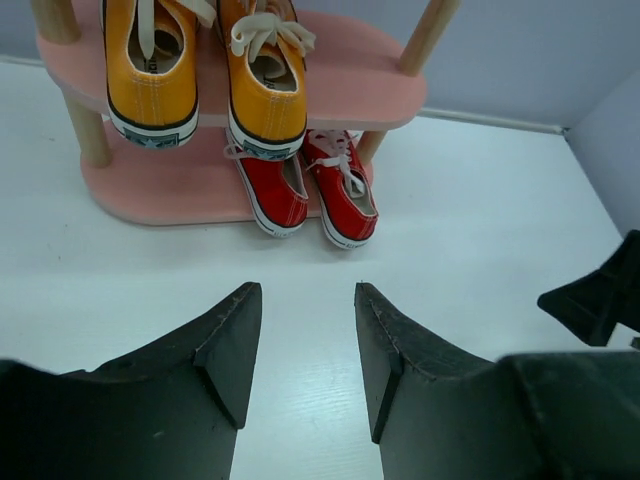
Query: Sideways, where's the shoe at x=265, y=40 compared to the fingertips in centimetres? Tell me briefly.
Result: Should be 3.9 cm left.
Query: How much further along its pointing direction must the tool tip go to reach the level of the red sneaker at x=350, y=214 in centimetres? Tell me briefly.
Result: I'd say 24.7 cm.
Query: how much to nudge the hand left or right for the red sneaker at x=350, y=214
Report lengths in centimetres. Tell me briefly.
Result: Estimate: 4.0 cm right.
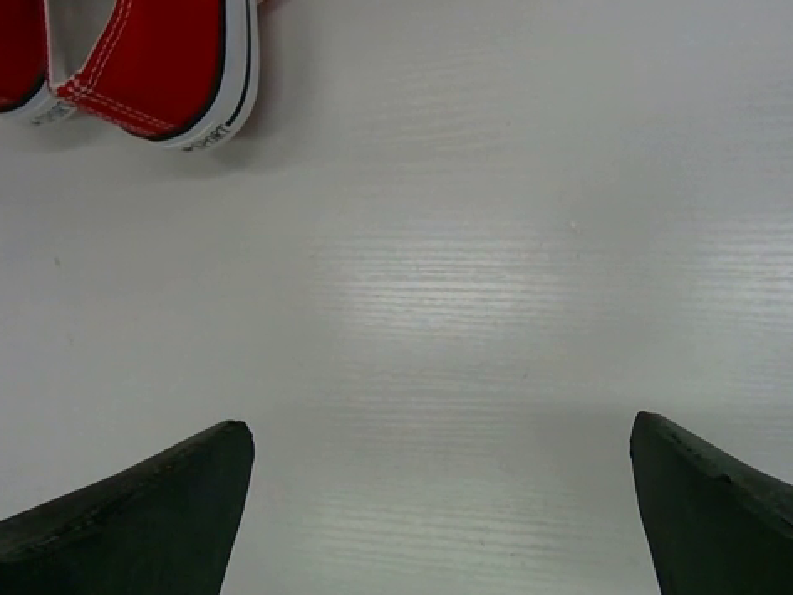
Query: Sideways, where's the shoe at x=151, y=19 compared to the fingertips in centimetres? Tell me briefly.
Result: Should be 10.9 cm left.
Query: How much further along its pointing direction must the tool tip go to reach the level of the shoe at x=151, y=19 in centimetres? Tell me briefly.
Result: I'd say 16.8 cm.
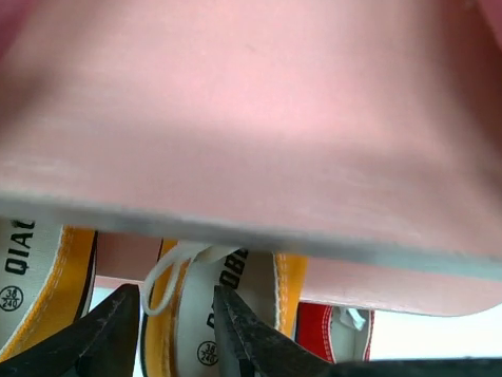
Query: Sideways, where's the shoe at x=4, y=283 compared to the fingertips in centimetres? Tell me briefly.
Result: Should be 7.6 cm left.
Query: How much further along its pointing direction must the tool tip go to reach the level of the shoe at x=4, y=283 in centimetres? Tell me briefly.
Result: I'd say 1.9 cm.
